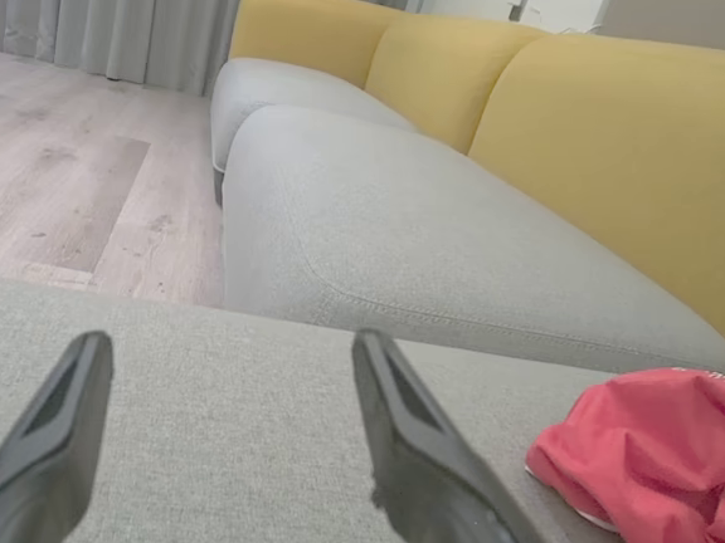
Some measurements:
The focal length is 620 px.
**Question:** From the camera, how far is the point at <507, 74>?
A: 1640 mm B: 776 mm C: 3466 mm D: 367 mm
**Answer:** A

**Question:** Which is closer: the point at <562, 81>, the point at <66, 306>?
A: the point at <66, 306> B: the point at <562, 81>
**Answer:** A

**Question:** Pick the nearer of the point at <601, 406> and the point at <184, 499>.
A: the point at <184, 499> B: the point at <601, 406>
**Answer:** A

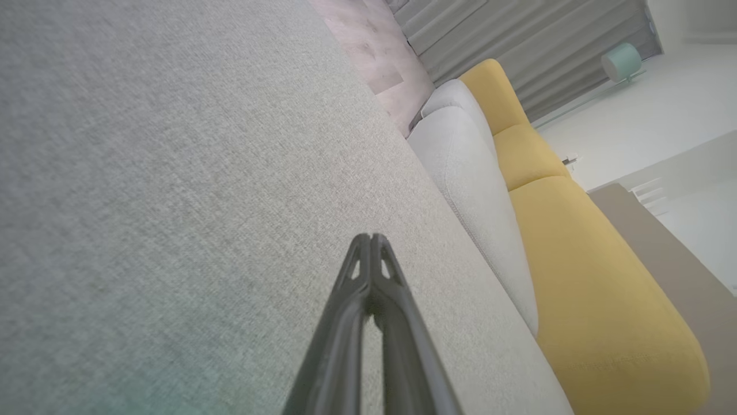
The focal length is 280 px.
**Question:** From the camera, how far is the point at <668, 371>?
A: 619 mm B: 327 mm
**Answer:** A

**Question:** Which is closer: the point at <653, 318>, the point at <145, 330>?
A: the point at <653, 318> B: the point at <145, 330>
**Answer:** B

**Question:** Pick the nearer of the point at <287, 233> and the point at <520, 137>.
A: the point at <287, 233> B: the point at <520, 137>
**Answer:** A

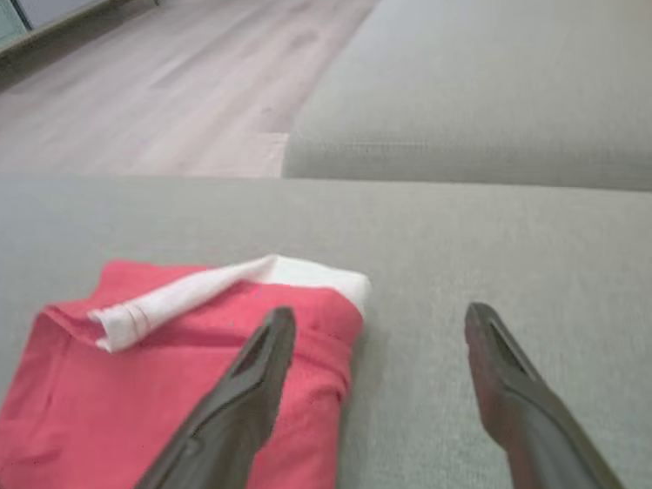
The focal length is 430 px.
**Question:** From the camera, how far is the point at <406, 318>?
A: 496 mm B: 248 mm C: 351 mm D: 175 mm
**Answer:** B

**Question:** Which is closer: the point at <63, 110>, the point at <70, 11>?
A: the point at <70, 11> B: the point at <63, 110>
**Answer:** B

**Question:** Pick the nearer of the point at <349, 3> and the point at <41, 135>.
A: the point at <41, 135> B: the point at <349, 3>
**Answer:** A

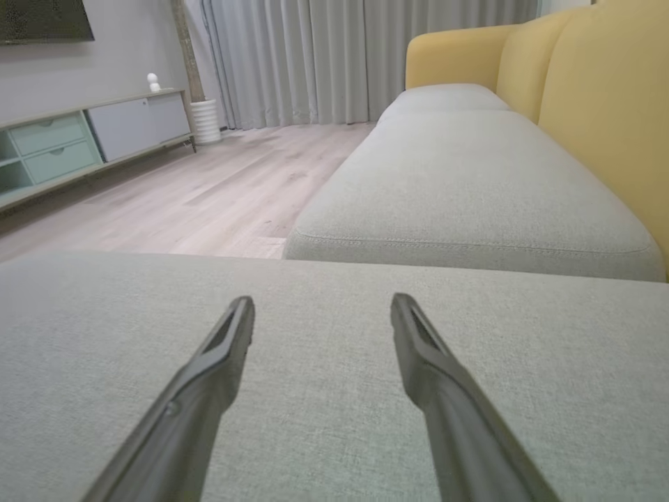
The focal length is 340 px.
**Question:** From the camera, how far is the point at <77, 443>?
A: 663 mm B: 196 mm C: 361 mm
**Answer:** B

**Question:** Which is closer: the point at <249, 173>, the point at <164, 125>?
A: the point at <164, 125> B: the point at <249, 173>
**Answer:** B

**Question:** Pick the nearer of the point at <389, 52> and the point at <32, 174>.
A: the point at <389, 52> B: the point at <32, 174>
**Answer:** B

